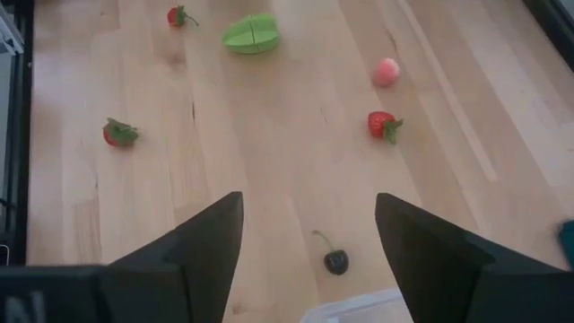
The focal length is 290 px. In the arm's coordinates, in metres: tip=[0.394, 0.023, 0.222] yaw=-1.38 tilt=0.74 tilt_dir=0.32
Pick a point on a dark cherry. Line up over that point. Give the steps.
Dark cherry: pixel (334, 261)
Spot straight below the gripper: (319, 251)
Offset right in the picture ≈ 0.016 m
Offset up in the picture ≈ -0.011 m
Picture right, in the arm's axes = (cos(yaw), sin(yaw)) = (cos(-1.38), sin(-1.38)) = (0.190, -0.982)
Picture up, in the arm's axes = (-sin(yaw), cos(yaw)) = (0.982, 0.190)
Move = offset right * picture right + offset up * picture up = 0.016 * (0.190, -0.982) + (-0.011) * (0.982, 0.190) = (-0.008, -0.018) m
New position = tip + move = (0.394, 0.023) + (-0.008, -0.018) = (0.386, 0.005) m
Length of the move = sqrt((-0.008)^2 + (-0.018)^2) = 0.01970 m
Lined up already (within 0.02 m)? 0.01970 < 0.02, so yes
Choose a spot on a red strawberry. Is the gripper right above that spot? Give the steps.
Red strawberry: pixel (382, 125)
Spot straight below the gripper: (319, 251)
Offset right in the picture ≈ 0.078 m
Offset up in the picture ≈ 0.138 m
Picture right, in the arm's axes = (cos(yaw), sin(yaw)) = (cos(-1.38), sin(-1.38)) = (0.190, -0.982)
Picture up, in the arm's axes = (-sin(yaw), cos(yaw)) = (0.982, 0.190)
Move = offset right * picture right + offset up * picture up = 0.078 * (0.190, -0.982) + 0.138 * (0.982, 0.190) = (0.150, -0.050) m
New position = tip + move = (0.394, 0.023) + (0.150, -0.050) = (0.544, -0.027) m
Length of the move = sqrt(0.150^2 + (-0.050)^2) = 0.158 m
Lined up (within 0.02 m)? 0.158 >= 0.02, so no
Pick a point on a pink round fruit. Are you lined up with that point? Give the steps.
Pink round fruit: pixel (386, 71)
Spot straight below the gripper: (319, 251)
Offset right in the picture ≈ 0.091 m
Offset up in the picture ≈ 0.214 m
Picture right, in the arm's axes = (cos(yaw), sin(yaw)) = (cos(-1.38), sin(-1.38)) = (0.190, -0.982)
Picture up, in the arm's axes = (-sin(yaw), cos(yaw)) = (0.982, 0.190)
Move = offset right * picture right + offset up * picture up = 0.091 * (0.190, -0.982) + 0.214 * (0.982, 0.190) = (0.227, -0.049) m
New position = tip + move = (0.394, 0.023) + (0.227, -0.049) = (0.621, -0.026) m
Length of the move = sqrt(0.227^2 + (-0.049)^2) = 0.232 m
Lined up (within 0.02 m)? 0.232 >= 0.02, so no
